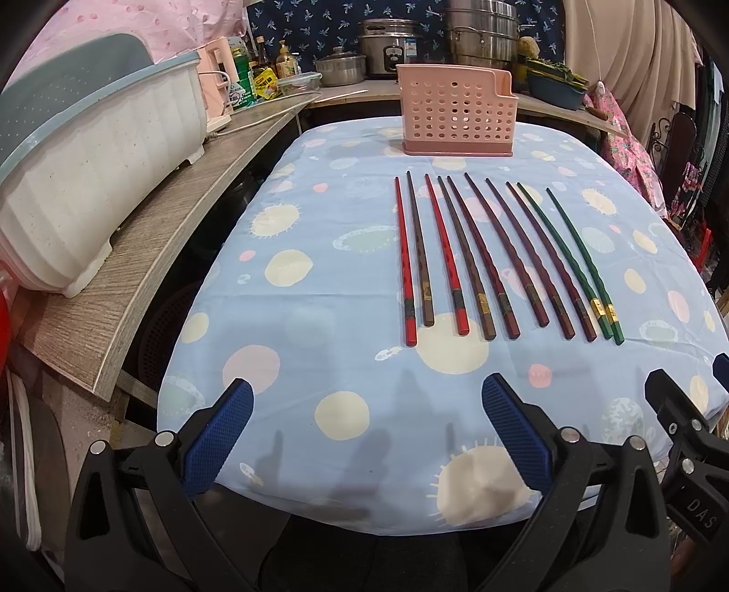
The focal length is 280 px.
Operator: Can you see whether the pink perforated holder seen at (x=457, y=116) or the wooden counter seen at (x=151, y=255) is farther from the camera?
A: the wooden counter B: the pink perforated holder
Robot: B
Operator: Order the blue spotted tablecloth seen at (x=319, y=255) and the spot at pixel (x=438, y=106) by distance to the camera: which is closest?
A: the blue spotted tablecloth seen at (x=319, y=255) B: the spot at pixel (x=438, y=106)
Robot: A
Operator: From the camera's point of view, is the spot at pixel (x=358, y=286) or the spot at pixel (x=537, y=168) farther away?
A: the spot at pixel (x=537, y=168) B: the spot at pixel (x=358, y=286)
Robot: A
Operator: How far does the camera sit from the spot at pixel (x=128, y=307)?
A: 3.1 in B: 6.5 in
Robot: B
